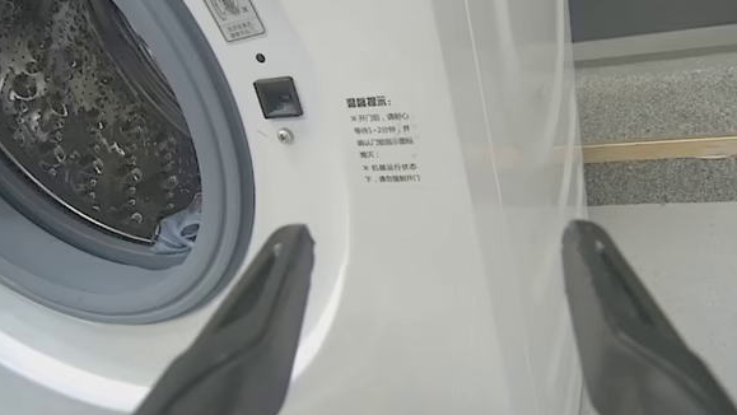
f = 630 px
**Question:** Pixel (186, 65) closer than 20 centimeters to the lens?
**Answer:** No.

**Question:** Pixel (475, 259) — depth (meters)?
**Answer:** 0.329 meters.

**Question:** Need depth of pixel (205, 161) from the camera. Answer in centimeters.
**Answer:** 37.7 centimeters.

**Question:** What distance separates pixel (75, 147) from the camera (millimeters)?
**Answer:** 567 millimeters.

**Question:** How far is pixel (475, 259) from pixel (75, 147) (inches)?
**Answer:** 15.6 inches.

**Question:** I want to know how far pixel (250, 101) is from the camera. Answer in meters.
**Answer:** 0.347 meters.

